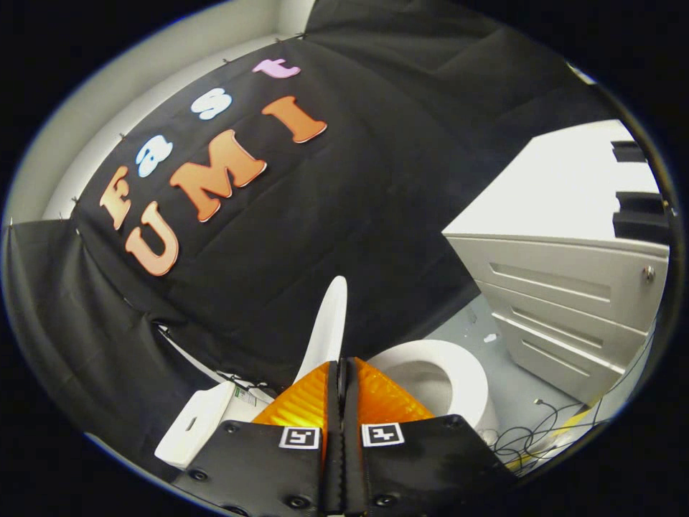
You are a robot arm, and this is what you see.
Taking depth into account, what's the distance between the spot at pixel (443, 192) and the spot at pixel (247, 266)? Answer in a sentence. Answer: The vector from the spot at pixel (443, 192) to the spot at pixel (247, 266) has a length of 0.994 m.
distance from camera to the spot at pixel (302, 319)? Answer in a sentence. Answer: The distance from the camera to the spot at pixel (302, 319) comes out to 1.077 m.
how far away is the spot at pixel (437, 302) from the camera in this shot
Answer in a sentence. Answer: Relative to the camera, the spot at pixel (437, 302) sits at a depth of 1.164 m.
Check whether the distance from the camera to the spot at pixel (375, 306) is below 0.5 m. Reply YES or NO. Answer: NO
